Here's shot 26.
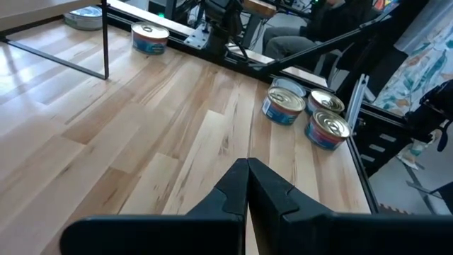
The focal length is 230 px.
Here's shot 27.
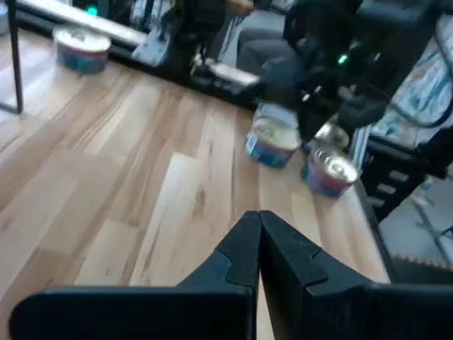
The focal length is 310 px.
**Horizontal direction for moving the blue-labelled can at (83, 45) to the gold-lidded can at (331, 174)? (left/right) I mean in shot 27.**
right

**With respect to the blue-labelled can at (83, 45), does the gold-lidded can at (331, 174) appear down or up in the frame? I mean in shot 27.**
down

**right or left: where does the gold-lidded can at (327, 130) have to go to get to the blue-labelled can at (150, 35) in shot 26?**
left

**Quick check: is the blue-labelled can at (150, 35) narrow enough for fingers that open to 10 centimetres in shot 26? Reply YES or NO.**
YES

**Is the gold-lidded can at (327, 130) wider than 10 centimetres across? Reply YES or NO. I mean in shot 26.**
NO

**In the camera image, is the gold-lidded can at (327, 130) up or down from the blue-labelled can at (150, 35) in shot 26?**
down

